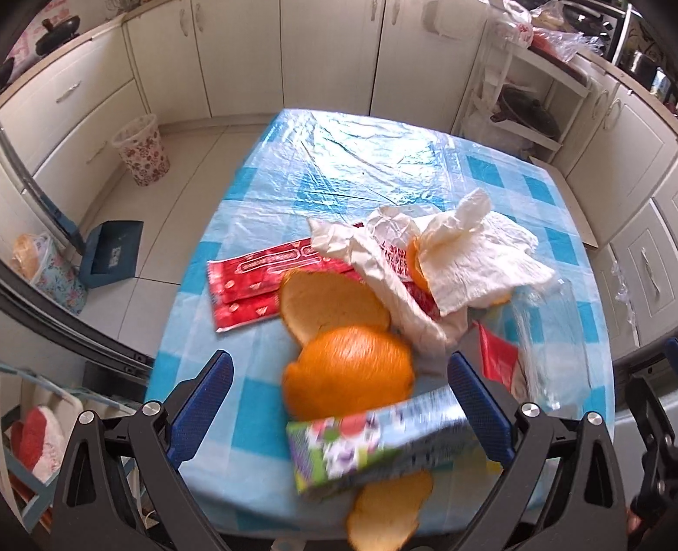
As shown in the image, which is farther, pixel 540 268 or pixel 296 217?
pixel 296 217

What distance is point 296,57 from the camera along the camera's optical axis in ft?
2.53

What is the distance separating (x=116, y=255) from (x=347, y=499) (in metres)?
0.98

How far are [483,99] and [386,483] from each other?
1.12 m

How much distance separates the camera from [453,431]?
0.12 metres

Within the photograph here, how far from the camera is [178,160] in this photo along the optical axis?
95.8cm

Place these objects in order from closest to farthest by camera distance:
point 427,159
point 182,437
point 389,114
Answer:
point 182,437
point 427,159
point 389,114

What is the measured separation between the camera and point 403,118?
0.96 metres

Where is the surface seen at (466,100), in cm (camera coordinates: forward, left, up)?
(81.9, -51.5, 71.0)

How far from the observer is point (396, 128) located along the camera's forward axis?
36.0cm

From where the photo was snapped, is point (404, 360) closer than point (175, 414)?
No

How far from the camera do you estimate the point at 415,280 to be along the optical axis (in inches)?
7.81

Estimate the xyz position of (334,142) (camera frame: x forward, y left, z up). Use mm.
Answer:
(329, 6, 179)

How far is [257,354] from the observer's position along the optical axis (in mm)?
191

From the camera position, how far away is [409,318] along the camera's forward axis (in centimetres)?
17.3

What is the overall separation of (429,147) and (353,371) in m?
0.34

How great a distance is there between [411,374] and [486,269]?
9.5 cm

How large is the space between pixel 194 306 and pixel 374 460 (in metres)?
0.18

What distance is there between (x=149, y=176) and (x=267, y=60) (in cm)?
67.2

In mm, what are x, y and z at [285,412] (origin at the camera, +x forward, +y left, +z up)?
(171, 39, -98)

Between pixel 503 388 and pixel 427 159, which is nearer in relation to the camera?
pixel 503 388

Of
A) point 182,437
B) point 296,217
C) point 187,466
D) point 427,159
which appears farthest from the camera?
point 427,159

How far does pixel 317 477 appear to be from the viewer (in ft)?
0.34
